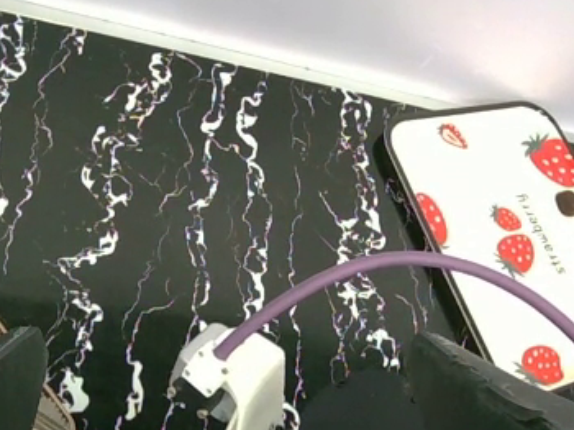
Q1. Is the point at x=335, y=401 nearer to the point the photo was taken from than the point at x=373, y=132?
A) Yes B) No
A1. A)

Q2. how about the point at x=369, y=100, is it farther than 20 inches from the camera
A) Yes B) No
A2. A)

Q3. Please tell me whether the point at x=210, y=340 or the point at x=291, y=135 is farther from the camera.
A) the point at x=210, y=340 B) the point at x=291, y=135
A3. B)

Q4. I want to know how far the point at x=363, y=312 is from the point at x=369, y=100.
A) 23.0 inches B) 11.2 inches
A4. B)

